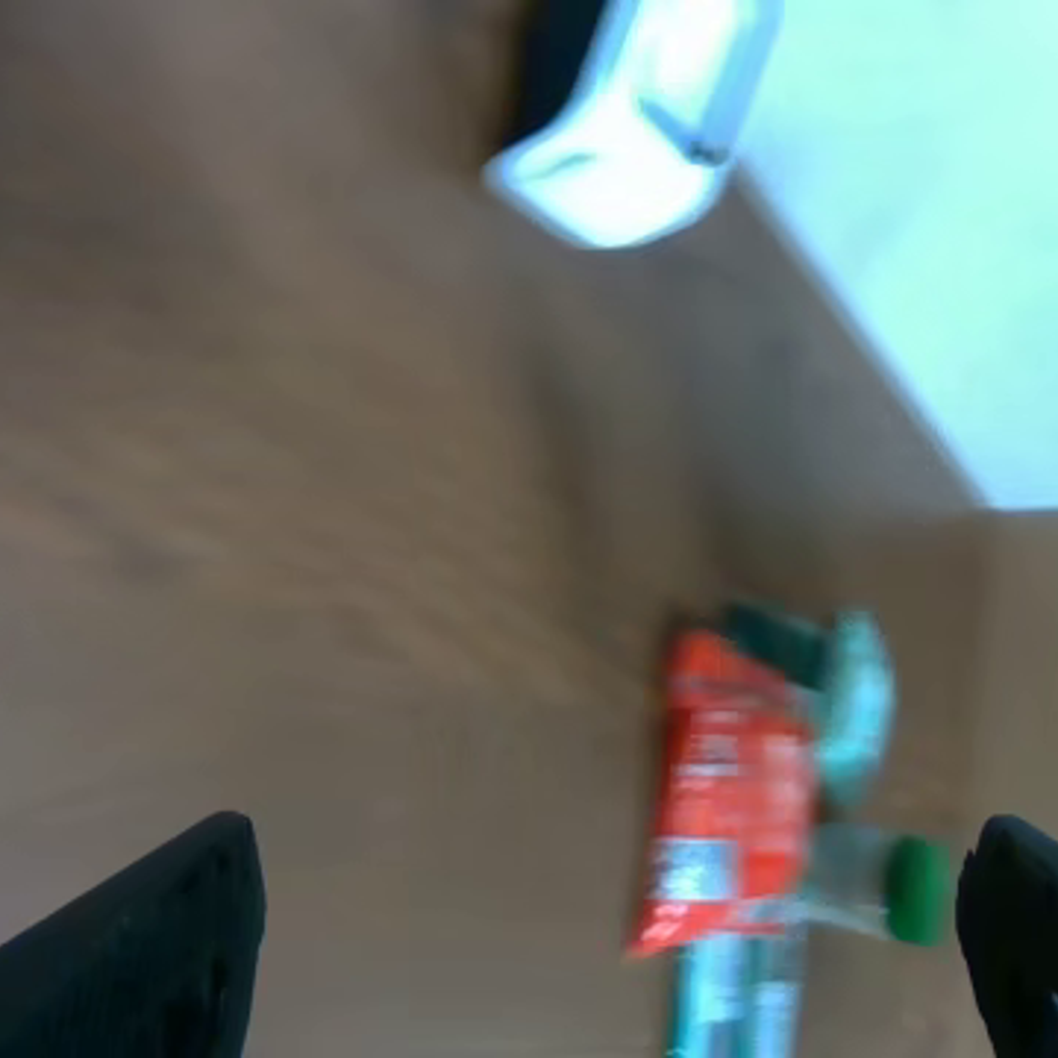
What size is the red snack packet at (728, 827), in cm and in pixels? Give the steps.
Actual size ≈ 14.2 cm
Edges: (714, 929), (751, 662)
Size in pixels = √((751 - 714)² + (929 - 662)²) = 270 px
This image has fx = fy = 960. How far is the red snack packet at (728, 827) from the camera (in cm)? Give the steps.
Distance from the camera = focal length · actual size / size in pixels = 960 · 14.2 / 270 = 50.5 cm
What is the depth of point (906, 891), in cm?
58.4
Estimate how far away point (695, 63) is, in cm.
40.2
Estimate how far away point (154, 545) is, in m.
0.284
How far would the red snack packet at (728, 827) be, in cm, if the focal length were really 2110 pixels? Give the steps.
Distance from the camera = focal length · actual size / size in pixels = 2110 · 14.2 / 270 = 111.0 cm
